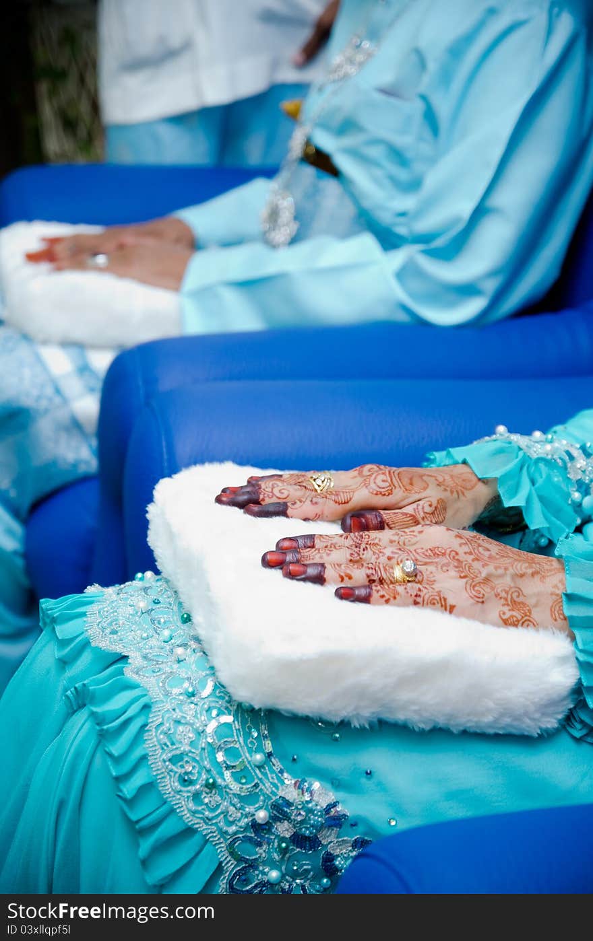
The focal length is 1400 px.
Q: At what distance from the camera does the white fur pillow at column 340, row 636 appear? Answer in inches. Roughly is fine. Spell it out.
A: Thirty-four inches.
Q: How big is the depth gap between the surface at column 448, row 429 and the surface at column 63, row 782? Answer in inches. Roughly is fine. Spell it out.
A: Ten inches.
Q: The white fur pillow at column 340, row 636 from the surface at column 107, row 680, distance? Answer in inches. Roughly is fine. Spell it out.
A: Seven inches.
Q: Using depth, how far is the surface at column 63, row 782 from the surface at column 448, row 429? Answer in inches. Roughly is fine. Spell it out.
A: Eighteen inches.
Q: If I'm looking through this camera, how far away is the surface at column 240, row 622? Answer in inches. Roughly is fine. Spell it out.
A: Thirty-four inches.
Q: Find the distance between the surface at column 107, row 680 and the camera. Answer in inches. Roughly is fine. Spell it out.
A: Thirty-seven inches.
